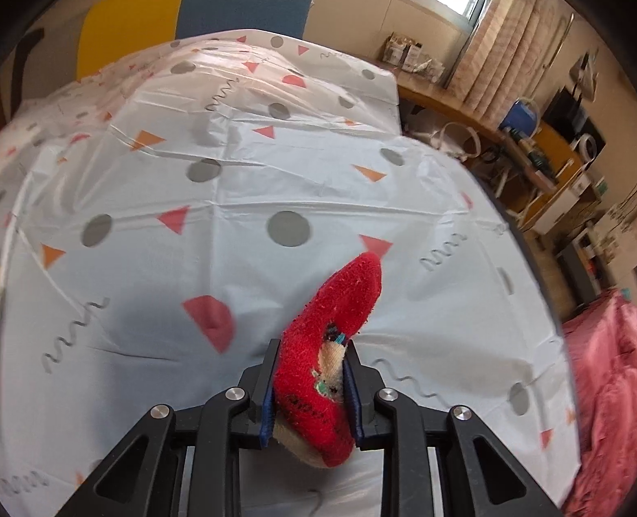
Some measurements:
Prompt: Is it the case that the surface at 442,86 is closer to the camera than the surface at 389,274? Reply YES or NO.
Response: NO

Prompt: What's the depth of the surface at 207,100 in this frame?
Response: About 8.5 in.

Prompt: Checking: how far is the surface at 519,266 from my camera right now?
Response: The camera is 9.0 in from the surface at 519,266.

